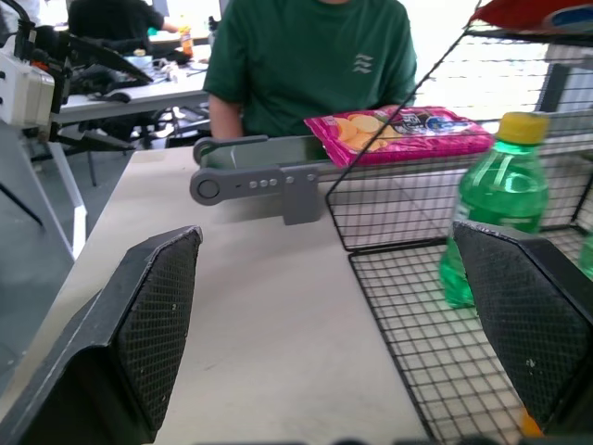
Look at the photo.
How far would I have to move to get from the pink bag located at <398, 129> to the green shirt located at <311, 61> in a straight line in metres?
It comes to 0.481 m.
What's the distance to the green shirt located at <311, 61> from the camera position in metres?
Somewhere near 0.845 m.
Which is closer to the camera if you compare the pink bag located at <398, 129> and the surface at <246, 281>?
The surface at <246, 281> is in front.
